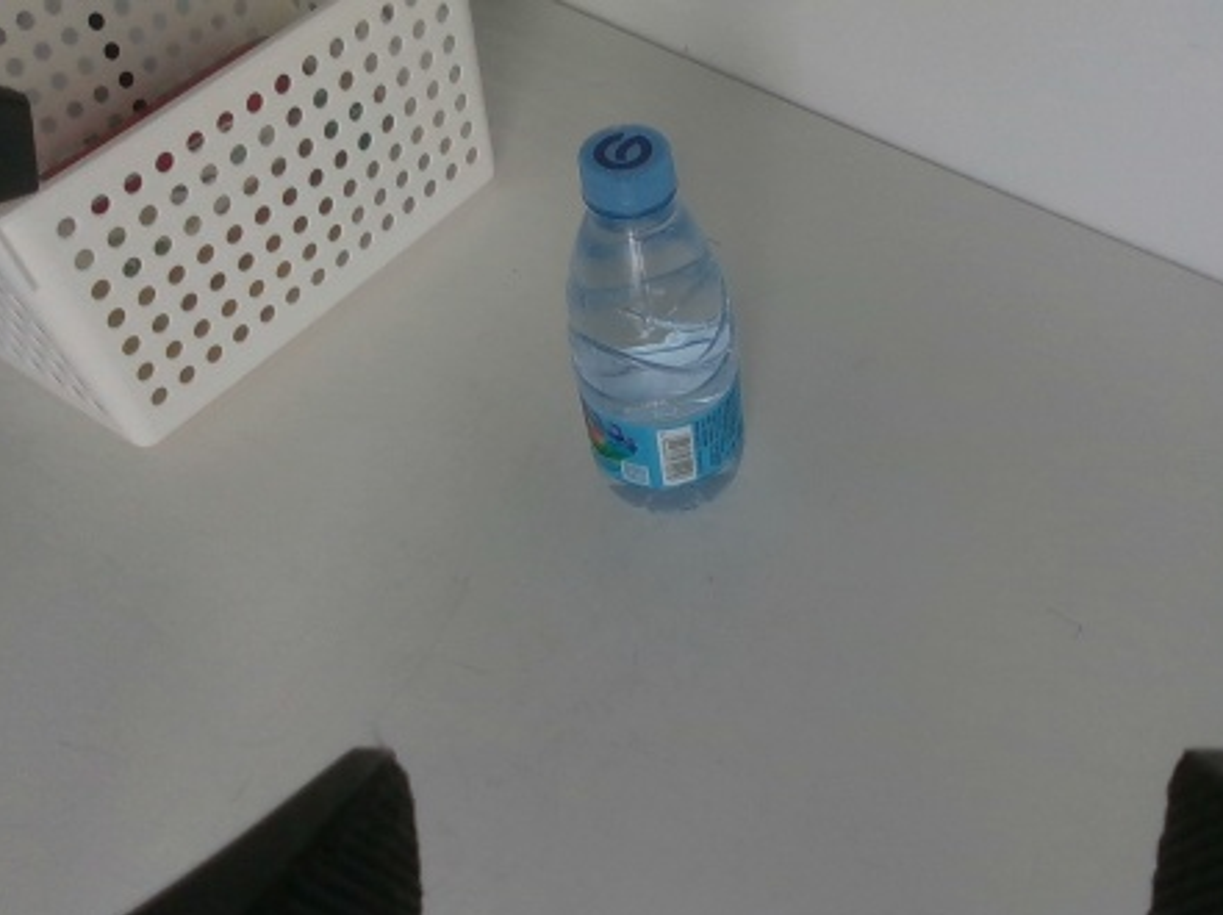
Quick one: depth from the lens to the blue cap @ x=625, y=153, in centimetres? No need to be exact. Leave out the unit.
41
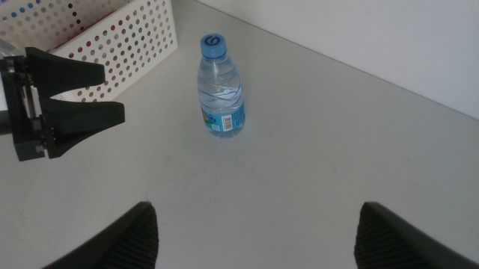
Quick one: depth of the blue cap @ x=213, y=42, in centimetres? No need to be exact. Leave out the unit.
41
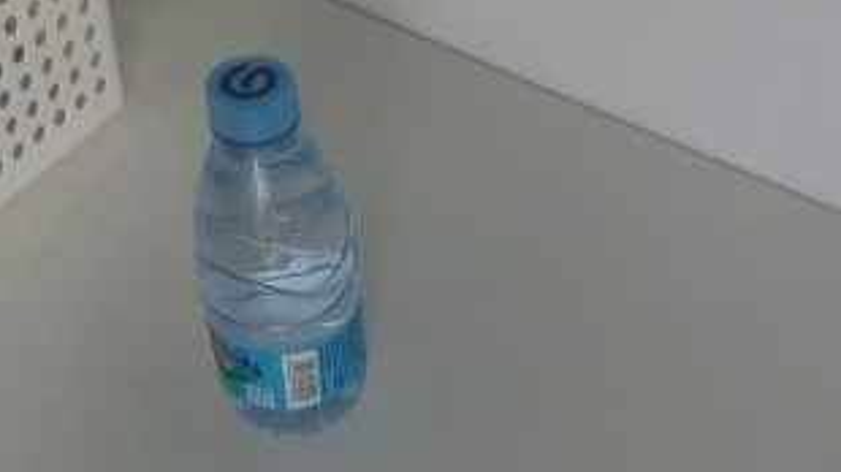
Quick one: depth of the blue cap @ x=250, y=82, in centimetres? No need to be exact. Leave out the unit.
42
